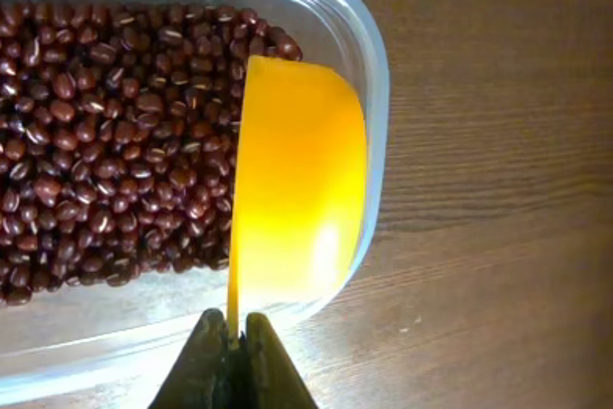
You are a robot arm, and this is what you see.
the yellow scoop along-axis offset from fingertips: 22 mm
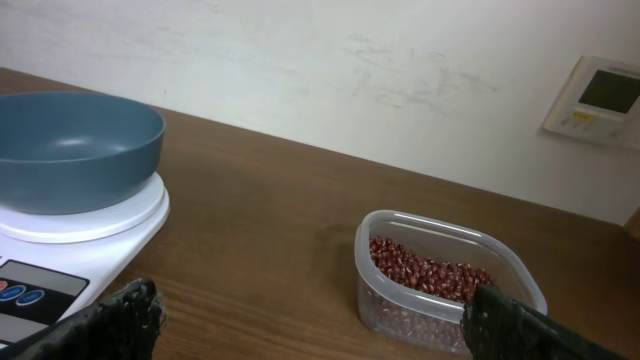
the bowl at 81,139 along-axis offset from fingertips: 281 mm
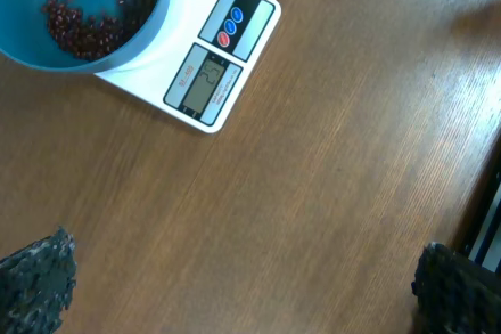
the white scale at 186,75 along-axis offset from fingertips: 281 mm
